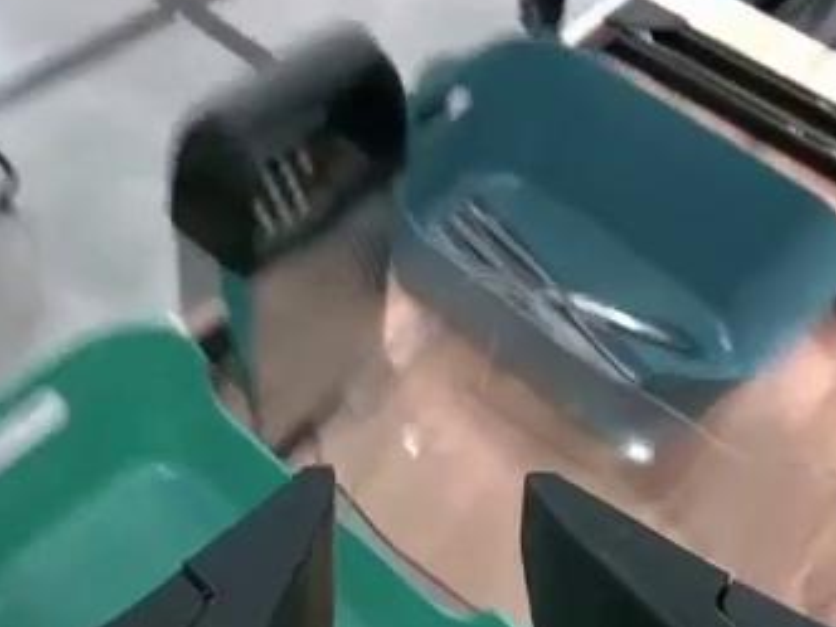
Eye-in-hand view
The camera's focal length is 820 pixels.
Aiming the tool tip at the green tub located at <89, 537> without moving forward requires 16 cm to the left and 19 cm down.
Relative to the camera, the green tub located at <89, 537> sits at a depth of 46 cm.
